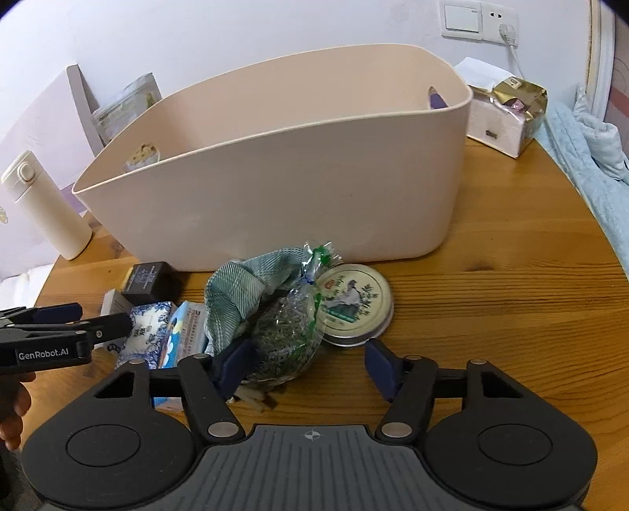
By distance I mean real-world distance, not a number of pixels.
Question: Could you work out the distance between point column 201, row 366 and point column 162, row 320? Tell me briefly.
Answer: Roughly 13 cm.

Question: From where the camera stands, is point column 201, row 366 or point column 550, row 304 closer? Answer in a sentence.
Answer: The nearer one is point column 201, row 366.

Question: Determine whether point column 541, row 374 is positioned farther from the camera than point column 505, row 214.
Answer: No.

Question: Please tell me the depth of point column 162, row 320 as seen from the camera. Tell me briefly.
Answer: Close to 19 cm.

